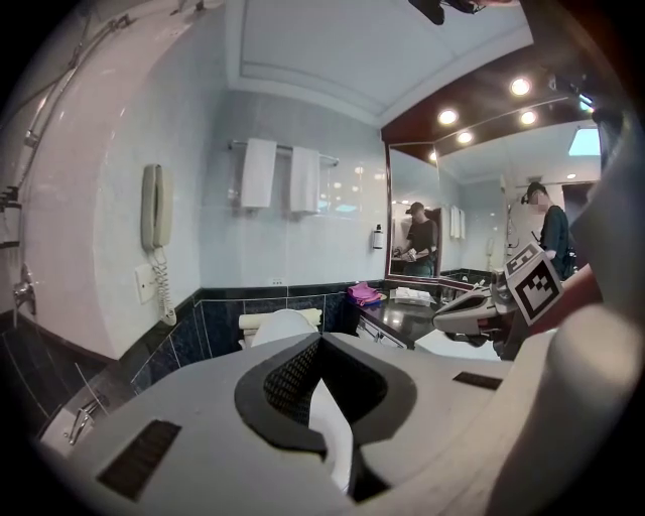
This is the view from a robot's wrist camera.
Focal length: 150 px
Q1. Check which of the lid at (280, 326) and the point at (442, 349) is farther from the camera.
A1. lid at (280, 326)

Q2. At what distance from the camera does the point at (438, 275) appear? Give it in centimetres. Just the number.
A2. 89.7

Q3. What is the depth value of the point at (415, 265)? Give it in centimetres. Just the number.
A3. 98.4

Q4. Is the point at (405, 301) farther from the camera than the point at (187, 329)?
A4. Yes.

Q5. Can you tell how far the point at (298, 325) is from the camera? Give it in centimetres. Just the number.
A5. 64.9

